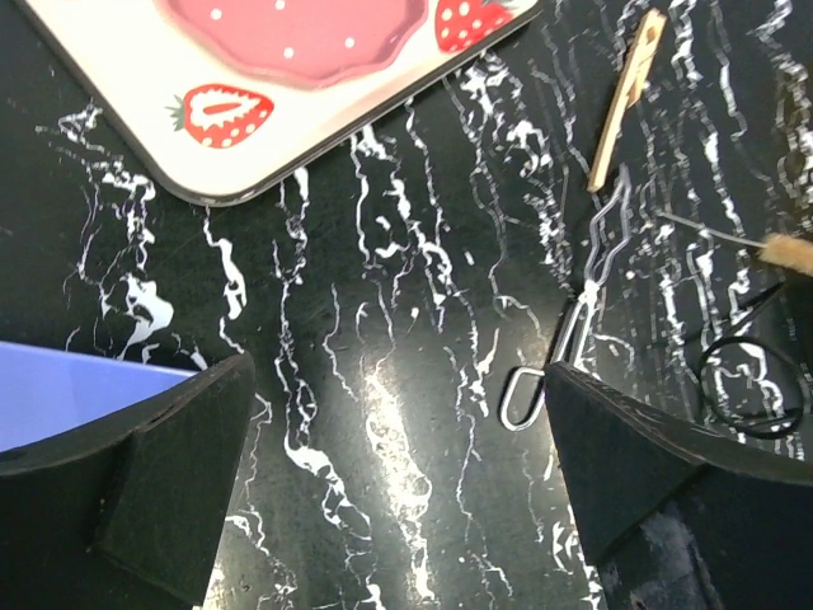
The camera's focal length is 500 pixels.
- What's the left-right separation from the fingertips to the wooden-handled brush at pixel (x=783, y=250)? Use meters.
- 0.333 meters right
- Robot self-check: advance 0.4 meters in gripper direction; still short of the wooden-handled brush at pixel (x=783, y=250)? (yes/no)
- no
